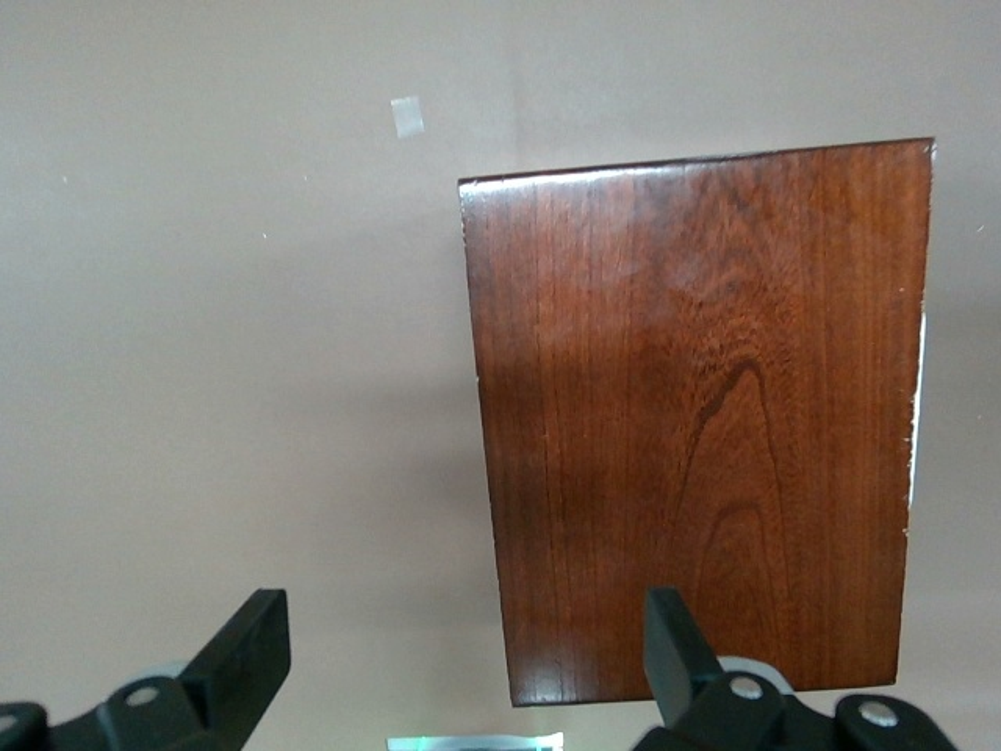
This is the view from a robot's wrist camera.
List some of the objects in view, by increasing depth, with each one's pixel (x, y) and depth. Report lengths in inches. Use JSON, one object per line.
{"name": "brown wooden box", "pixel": [698, 377], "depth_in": 13.8}
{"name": "white tape piece", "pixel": [409, 121], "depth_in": 20.4}

